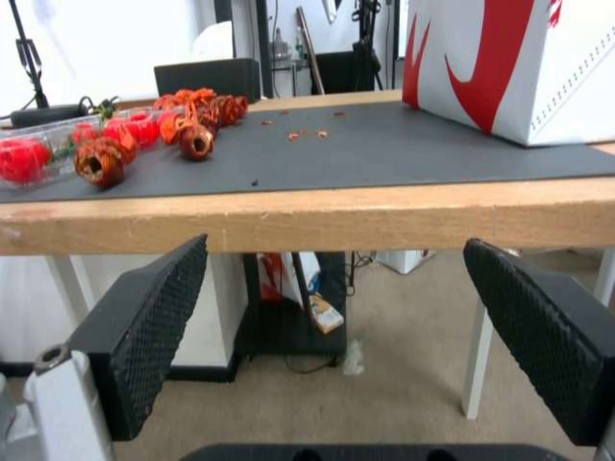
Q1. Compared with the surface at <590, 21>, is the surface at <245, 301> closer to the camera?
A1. no

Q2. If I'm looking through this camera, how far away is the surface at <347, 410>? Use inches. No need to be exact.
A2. 40 inches

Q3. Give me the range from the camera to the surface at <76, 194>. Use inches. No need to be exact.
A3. 10 inches

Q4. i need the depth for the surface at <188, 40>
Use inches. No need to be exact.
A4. 34 inches

